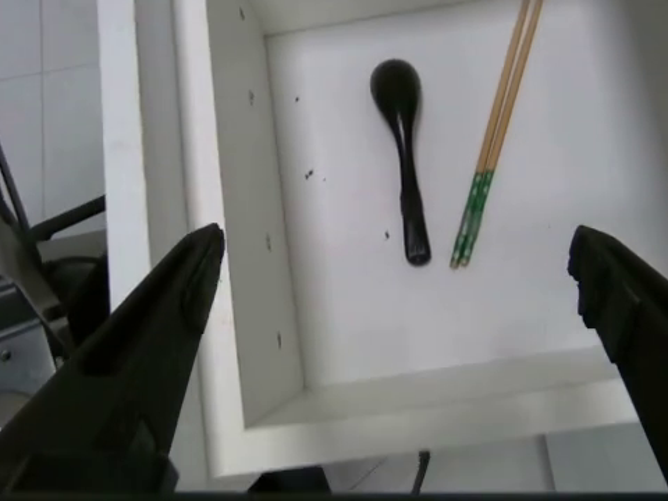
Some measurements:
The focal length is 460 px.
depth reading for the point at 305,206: 14.2 inches.
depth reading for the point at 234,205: 9.2 inches.
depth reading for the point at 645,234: 12.5 inches.
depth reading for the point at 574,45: 13.6 inches.
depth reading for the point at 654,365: 3.2 inches.
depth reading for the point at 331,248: 13.9 inches.
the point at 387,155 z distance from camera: 14.1 inches.
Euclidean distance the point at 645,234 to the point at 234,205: 11.6 inches.
